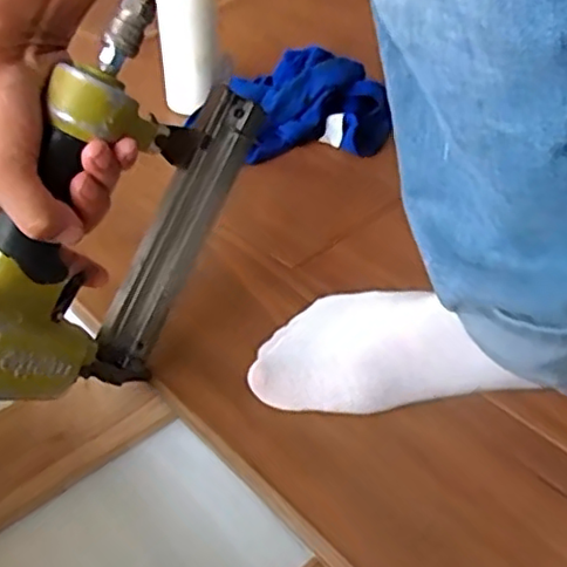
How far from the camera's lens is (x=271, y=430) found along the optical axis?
46.4cm

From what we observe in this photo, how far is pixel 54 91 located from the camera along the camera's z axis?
387 mm

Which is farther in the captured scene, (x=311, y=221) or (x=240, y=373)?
(x=311, y=221)

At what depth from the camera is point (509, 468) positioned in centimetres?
45.3

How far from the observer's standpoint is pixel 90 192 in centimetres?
39.5

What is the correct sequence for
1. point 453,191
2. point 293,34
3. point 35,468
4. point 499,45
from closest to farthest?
point 499,45, point 453,191, point 35,468, point 293,34

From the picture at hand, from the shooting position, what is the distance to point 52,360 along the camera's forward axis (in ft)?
1.371

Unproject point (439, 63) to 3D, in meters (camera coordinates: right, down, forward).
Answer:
(0.070, -0.099, 0.327)

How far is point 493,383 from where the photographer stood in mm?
469

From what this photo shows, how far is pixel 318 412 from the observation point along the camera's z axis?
18.56 inches

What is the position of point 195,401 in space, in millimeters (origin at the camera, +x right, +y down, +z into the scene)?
(-60, 78, 485)

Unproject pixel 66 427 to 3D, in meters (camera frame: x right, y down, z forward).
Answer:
(-0.150, 0.099, 0.492)

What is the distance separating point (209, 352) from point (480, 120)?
0.855 ft

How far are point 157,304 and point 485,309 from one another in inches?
8.02

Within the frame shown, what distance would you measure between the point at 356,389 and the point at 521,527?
0.116m

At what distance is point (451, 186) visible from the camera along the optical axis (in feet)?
1.379

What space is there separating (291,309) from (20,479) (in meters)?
0.227

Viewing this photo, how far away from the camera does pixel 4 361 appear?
39.7 centimetres

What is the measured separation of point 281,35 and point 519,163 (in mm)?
700

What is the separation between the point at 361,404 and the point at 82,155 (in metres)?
0.229

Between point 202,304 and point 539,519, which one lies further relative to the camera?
point 202,304

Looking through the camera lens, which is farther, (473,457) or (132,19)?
(473,457)

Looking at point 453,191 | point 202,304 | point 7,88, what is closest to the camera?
point 7,88
